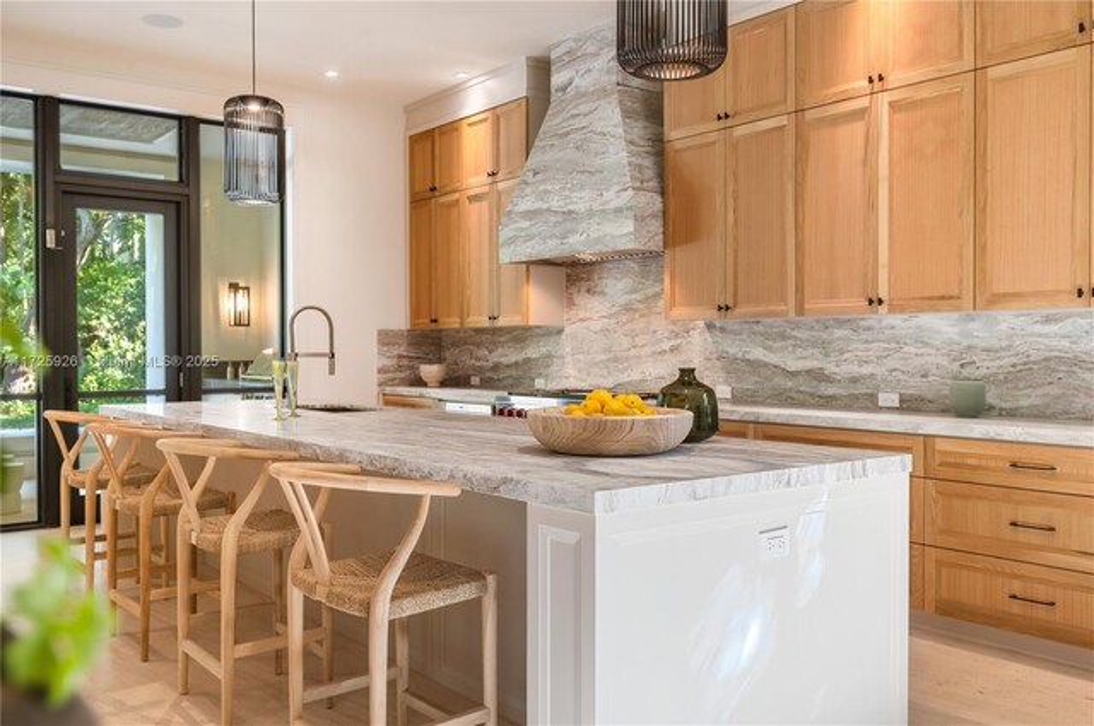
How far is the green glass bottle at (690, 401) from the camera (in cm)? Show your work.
Opposite edges: (673, 380), (713, 436)
True size ≈ 20.2 cm
Apparent size = √((713 − 673)² + (436 − 380)²) = 69 px
Focal length ≈ 940 px
Distance = focal length × true size ÷ apparent size = 940 × 20.2 ÷ 69 = 275.2 cm
